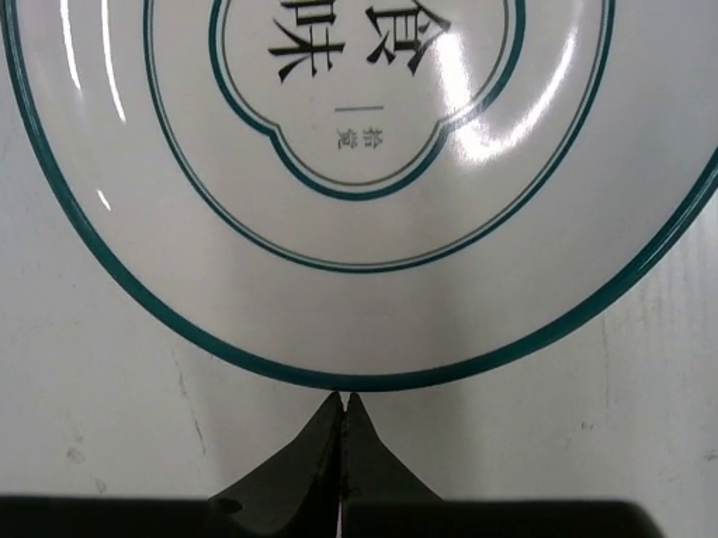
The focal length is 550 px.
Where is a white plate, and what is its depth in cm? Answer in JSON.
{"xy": [360, 195], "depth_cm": 15.4}
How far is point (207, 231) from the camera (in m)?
0.167
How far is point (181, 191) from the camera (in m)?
0.165
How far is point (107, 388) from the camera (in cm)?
19.6
